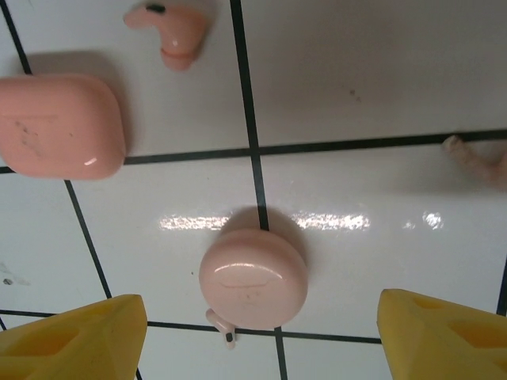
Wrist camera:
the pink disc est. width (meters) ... 0.049
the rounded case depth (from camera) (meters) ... 0.121
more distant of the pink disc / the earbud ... pink disc
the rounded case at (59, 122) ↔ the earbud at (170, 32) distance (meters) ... 0.057
